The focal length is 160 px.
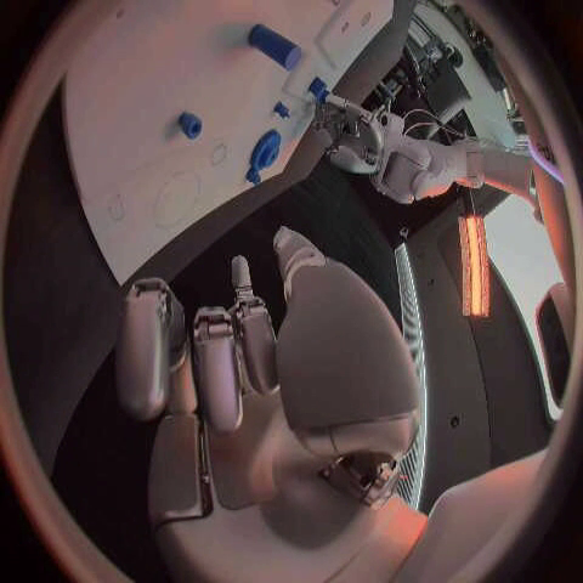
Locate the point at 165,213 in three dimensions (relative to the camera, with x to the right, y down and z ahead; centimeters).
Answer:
(-13.1, -6.8, 14.1)

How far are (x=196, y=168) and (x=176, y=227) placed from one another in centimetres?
7.1

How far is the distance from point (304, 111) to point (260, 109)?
4.93 inches

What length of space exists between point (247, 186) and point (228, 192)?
53 millimetres

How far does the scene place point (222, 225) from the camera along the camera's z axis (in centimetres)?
32.4

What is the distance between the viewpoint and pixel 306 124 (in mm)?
270

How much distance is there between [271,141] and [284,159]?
14.6cm

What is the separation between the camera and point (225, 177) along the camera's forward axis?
20.0 centimetres

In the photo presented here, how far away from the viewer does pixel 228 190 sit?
232 millimetres

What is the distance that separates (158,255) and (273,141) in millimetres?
212

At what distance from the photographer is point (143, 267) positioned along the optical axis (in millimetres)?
162

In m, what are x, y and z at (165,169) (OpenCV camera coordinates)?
(-0.105, -0.085, 0.104)

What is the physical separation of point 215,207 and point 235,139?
0.323 feet

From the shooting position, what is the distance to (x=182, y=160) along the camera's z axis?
11.5 cm

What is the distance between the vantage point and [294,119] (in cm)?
22.4

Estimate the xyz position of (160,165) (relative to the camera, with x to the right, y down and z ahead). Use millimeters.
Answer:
(-104, -83, 97)

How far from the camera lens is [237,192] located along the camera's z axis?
0.262m

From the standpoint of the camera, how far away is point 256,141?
19.6cm
